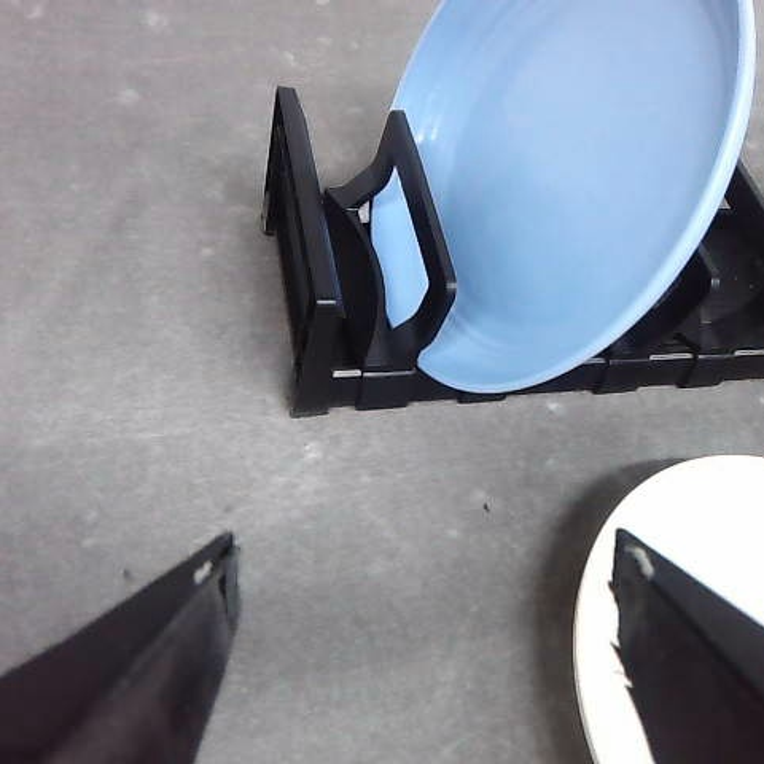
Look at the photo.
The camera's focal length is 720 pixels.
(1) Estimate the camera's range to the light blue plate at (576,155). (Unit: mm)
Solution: I'd say 295 mm.
